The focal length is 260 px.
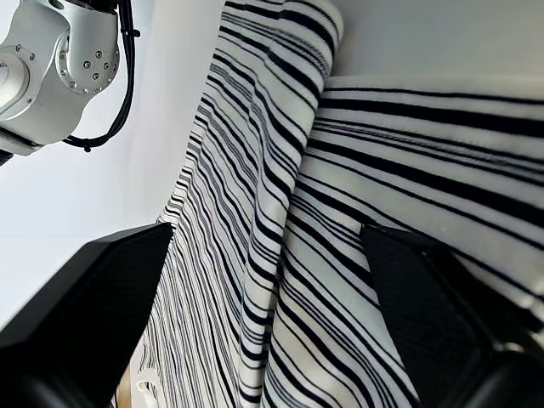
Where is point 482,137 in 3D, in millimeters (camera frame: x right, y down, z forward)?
(62, -24, 76)

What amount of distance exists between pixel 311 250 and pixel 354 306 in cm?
2.8

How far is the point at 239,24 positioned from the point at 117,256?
17.3cm

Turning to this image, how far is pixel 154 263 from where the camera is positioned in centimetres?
8.7

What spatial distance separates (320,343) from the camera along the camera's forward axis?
110mm

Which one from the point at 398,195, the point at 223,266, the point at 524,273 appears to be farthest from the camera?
the point at 223,266

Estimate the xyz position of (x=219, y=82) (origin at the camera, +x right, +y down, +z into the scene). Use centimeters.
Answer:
(-3.9, -10.1, 19.3)

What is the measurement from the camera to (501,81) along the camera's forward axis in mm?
72

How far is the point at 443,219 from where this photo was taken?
0.268 ft

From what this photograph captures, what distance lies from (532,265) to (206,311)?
180 millimetres

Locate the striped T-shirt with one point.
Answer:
[280,213]

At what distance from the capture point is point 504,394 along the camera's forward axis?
0.043 m

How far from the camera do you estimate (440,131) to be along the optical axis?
0.084 m

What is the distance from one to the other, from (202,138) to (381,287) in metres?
0.186

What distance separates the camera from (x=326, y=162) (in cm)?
10.9

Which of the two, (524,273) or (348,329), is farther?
(348,329)

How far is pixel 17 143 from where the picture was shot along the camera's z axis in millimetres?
230

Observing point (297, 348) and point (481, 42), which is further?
point (297, 348)
